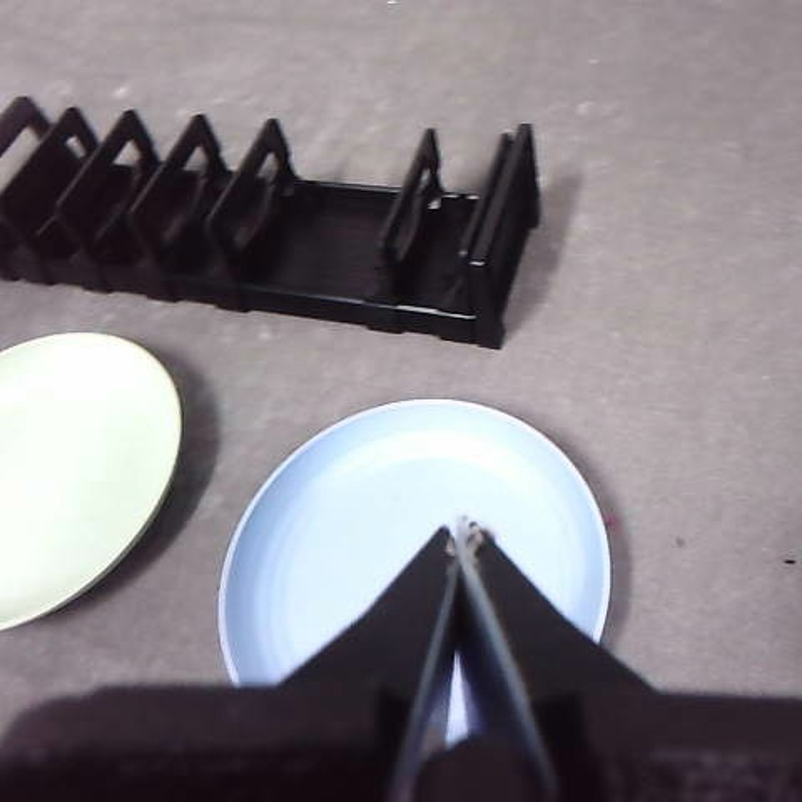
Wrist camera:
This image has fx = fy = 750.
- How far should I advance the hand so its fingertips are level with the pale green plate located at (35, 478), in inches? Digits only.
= 12.2
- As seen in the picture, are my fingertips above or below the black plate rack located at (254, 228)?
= below
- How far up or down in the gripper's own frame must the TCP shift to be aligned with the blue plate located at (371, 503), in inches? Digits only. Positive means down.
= 5.5
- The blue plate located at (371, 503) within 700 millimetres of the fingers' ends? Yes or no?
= yes
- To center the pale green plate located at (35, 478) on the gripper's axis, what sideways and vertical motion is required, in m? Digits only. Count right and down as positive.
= [-0.270, 0.147]
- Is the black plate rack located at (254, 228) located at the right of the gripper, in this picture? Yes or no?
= no
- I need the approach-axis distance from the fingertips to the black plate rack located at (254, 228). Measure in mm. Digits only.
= 424
